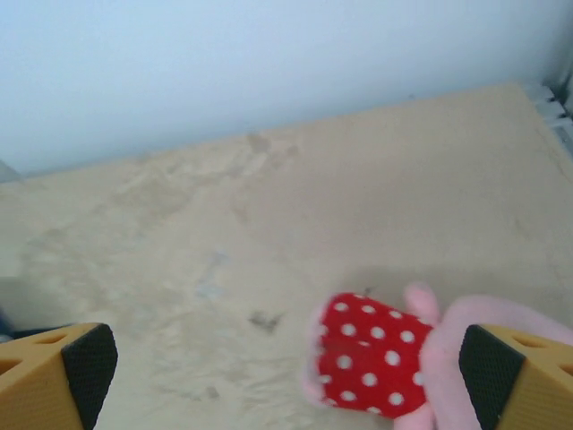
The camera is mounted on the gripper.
- true distance the spot at pixel (443, 165) to the spot at pixel (506, 392): 34.4 cm.
- Euclidean the spot at pixel (275, 48)–the spot at pixel (234, 278): 27.4 cm.
- range to the spot at pixel (84, 315): 37.7 cm.
- sensor-to-spot at pixel (443, 165) distance: 38.3 cm.
